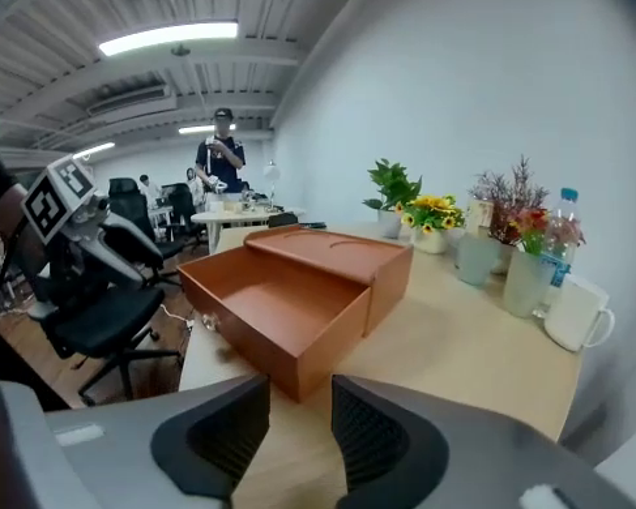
Compute the depth of the spot at pixel (338, 341) in camera coordinates. Measure in millimeters. Tell me briefly.
=> Maybe 159 millimetres.
I want to know how far the spot at pixel (324, 111) is from the camera. Measure in millimeters. Tell me briefly.
=> Estimated at 1910 millimetres.
The spot at pixel (201, 356) to the spot at pixel (338, 341), how far? Measure in millimeters. Tell me briefly.
=> It's about 147 millimetres.
How far into the scene is the spot at pixel (201, 356), counting from the camera? Measure in millimeters. Tell me briefly.
=> 171 millimetres or so.
